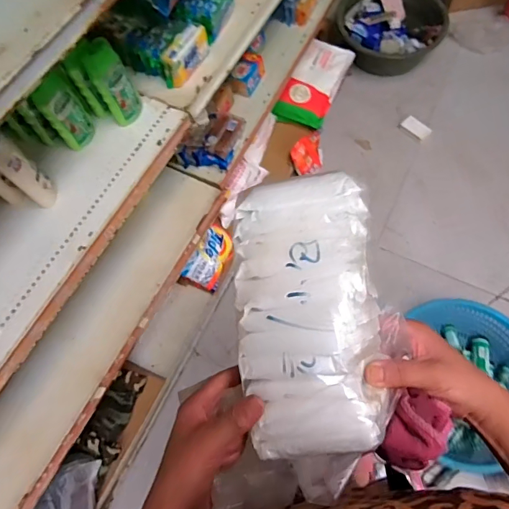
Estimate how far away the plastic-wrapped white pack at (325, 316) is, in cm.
36.4
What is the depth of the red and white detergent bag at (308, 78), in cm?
161.3
